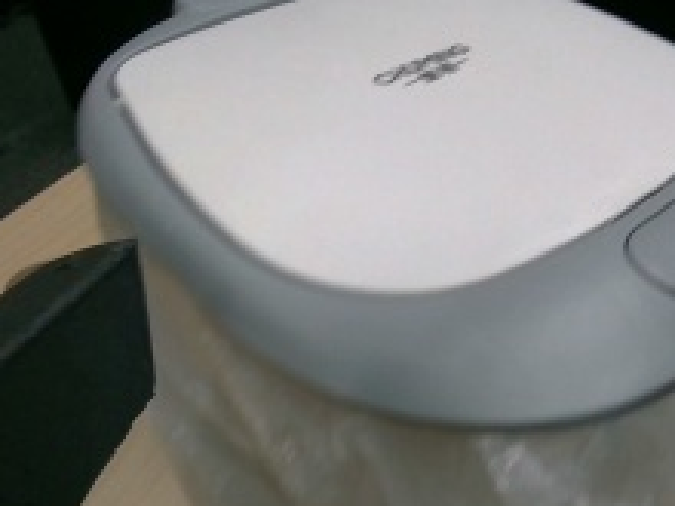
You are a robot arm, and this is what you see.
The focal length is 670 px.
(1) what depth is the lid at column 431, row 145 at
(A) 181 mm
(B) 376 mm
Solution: A
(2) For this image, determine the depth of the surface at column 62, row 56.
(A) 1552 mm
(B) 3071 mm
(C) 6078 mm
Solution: A
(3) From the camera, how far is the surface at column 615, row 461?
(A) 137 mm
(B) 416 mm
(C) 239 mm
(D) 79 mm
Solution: A
